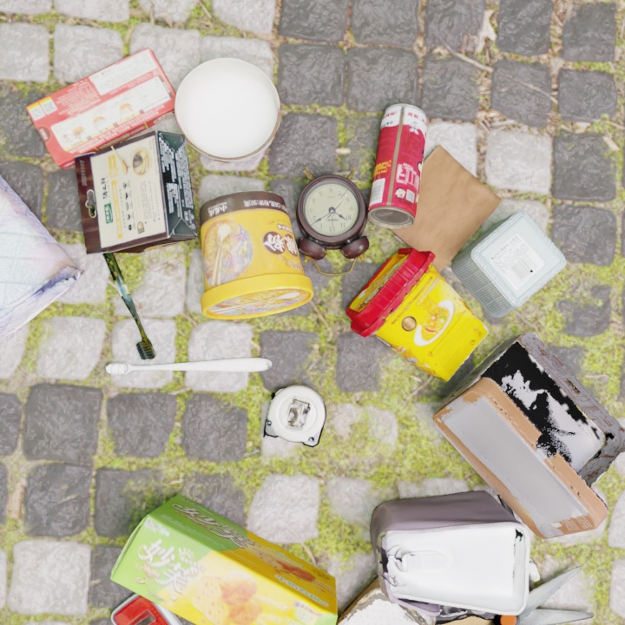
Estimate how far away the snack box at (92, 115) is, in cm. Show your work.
Endpoints: (40, 138), (166, 75)
Real size ≈ 15.8 cm
Apparent size = sqrt((166 - 40)^2 + (138 - 75)^2) = 141 px
Focal length ≈ 800 px
Distance = focal length * real size / apparent size = 800 * 15.8 / 141 = 89.6 cm
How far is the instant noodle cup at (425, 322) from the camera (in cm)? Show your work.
Endpoints: (373, 275), (469, 356)
Real size ≈ 13.9 cm
Apparent size = sqrt((469 - 373)^2 + (356 - 275)^2) = 126 px
Distance = focal length * real size / apparent size = 800 * 13.9 / 126 = 88.3 cm
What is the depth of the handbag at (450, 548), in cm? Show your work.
Endpoints: (371, 544), (531, 544)
Real size ≈ 16.4 cm
Apparent size = 531 - 371 = 160 px
Distance = focal length * real size / apparent size = 800 * 16.4 / 160 = 82.0 cm
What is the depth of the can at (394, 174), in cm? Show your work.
Endpoints: (408, 103), (390, 228)
Real size ≈ 14.2 cm
Apparent size = sqrt((408 - 390)^2 + (228 - 103)^2) = 126 px
Distance = focal length * real size / apparent size = 800 * 14.2 / 126 = 90.2 cm
